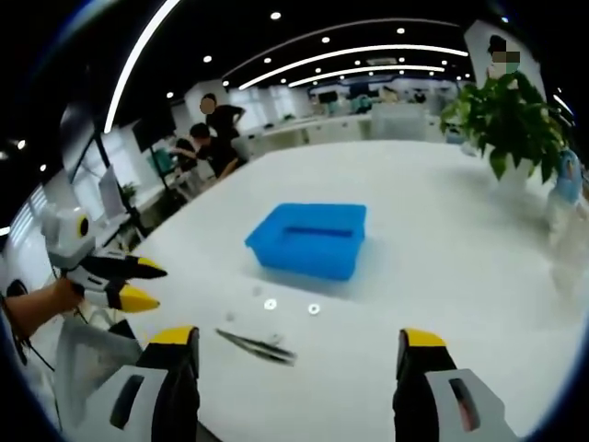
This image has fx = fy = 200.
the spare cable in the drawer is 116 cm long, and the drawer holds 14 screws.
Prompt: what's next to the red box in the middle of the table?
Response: there's no red box, it's blue

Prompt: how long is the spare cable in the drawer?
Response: the spare cable is 116 cm long.

Prompt: ok so the container at (x=310, y=237) and the tweezers at (x=259, y=345), which one is further away from the camera in this shot
Response: the container

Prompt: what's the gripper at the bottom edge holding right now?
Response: nothing

Prompt: please estimate depth for the point at (x=388, y=237)
Response: approximately 30.2 cm

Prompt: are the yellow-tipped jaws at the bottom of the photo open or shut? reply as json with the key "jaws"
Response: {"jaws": "open"}

